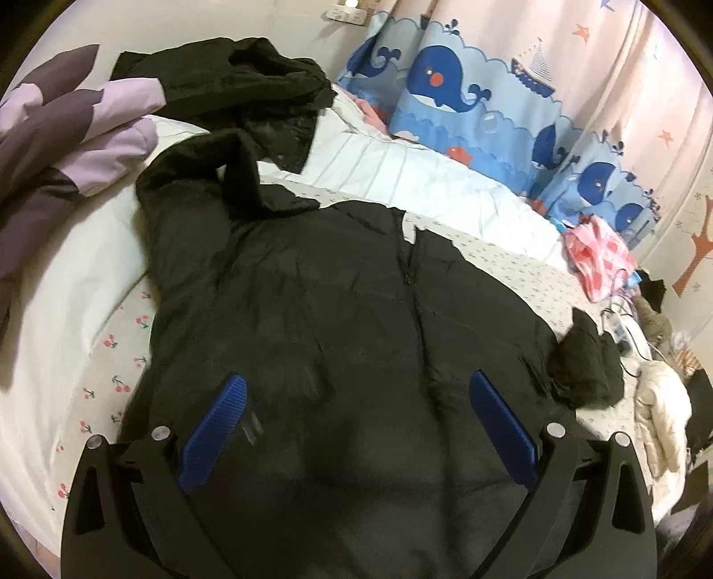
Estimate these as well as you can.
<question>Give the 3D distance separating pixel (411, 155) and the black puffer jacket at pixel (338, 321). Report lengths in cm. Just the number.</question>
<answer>65.1</answer>
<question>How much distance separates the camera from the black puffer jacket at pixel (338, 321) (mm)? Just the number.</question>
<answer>249</answer>
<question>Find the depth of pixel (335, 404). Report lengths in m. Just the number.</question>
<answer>0.189</answer>
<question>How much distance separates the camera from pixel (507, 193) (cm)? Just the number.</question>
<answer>75.6</answer>
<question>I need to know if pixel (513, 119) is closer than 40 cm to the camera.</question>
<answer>no</answer>
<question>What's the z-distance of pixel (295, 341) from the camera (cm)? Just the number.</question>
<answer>21.7</answer>
